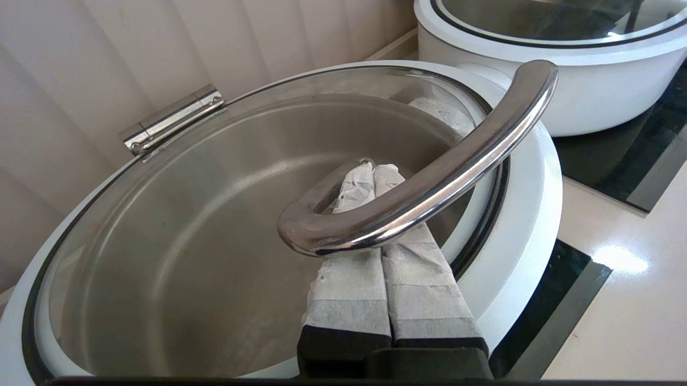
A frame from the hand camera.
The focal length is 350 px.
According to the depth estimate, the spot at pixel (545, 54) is 34.0 cm from the camera.
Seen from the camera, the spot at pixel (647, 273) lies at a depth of 31.3 cm.
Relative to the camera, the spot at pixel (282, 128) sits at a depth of 37.6 cm.
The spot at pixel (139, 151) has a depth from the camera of 34.1 cm.
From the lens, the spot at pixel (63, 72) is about 33.7 cm away.
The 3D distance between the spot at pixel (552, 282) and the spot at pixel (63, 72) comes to 50.5 cm.
